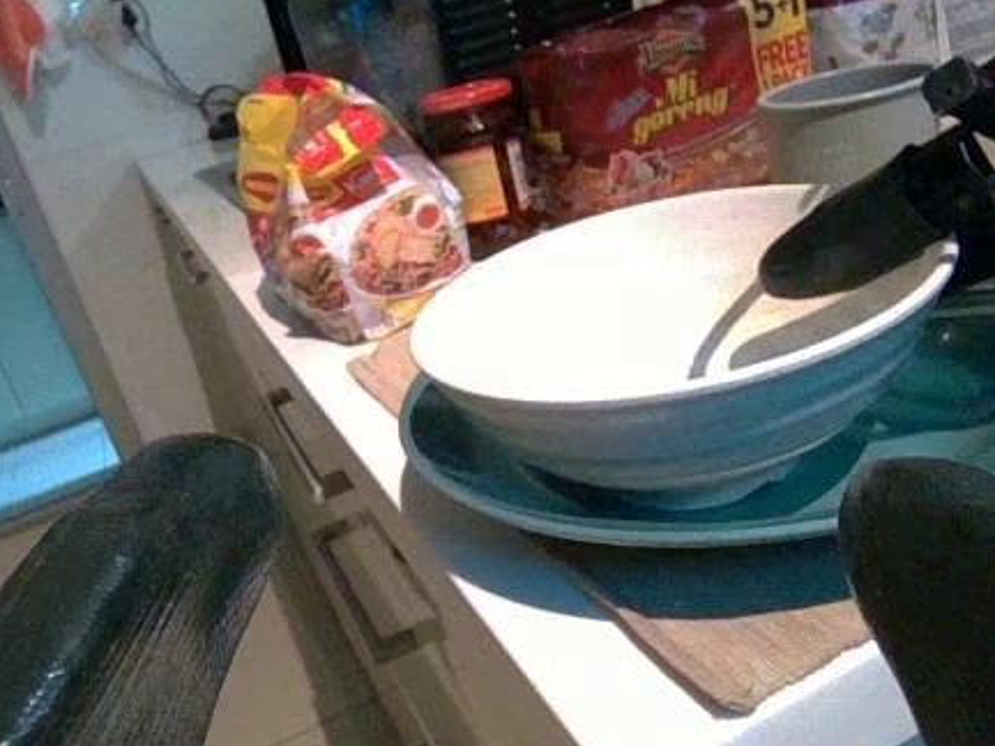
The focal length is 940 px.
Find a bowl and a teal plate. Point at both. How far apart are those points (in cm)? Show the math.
Bowl: pixel (618, 344), depth ≈ 33.0 cm
Teal plate: pixel (991, 394), depth ≈ 27.5 cm
Difference across the image ≈ 10.3 cm
Depth difference = 33.0 − 27.5 = 5.5 cm
Total distance = √(difference across the image² + depth difference²) = √(10.3² + 5.5²) = 11.7 cm
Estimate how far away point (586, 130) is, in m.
0.532
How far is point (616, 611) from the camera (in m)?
0.243
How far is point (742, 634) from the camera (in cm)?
22.8
